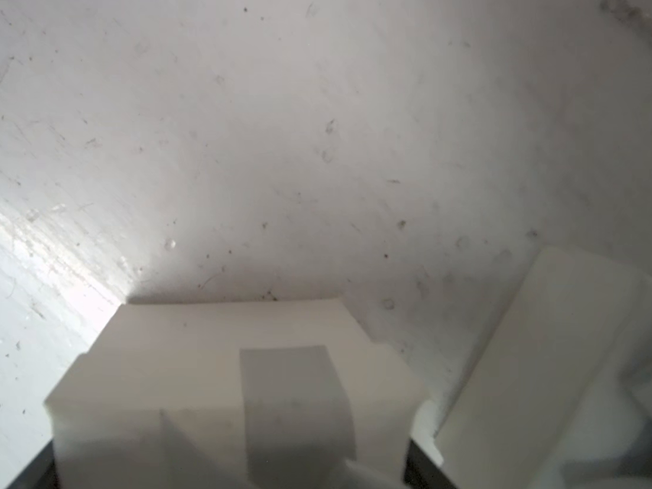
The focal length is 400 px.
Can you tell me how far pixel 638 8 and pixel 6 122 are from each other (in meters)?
0.189

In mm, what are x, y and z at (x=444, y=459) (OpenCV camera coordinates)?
(35, 64, 145)

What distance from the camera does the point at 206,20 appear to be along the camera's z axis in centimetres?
10.8

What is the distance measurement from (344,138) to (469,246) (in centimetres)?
5.2

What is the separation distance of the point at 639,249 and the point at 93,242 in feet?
0.568

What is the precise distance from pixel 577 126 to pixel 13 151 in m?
0.172

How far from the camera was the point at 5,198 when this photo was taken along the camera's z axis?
104mm

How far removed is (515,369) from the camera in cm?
13.4

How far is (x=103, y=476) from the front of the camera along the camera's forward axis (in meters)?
0.069

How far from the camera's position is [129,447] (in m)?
0.069

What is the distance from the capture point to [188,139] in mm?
113

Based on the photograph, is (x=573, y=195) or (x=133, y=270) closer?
(x=133, y=270)

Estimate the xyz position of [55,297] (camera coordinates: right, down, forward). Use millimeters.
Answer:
(-88, 17, 115)

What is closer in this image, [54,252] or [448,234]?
[54,252]

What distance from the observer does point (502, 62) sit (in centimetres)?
13.0

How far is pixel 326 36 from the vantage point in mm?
117
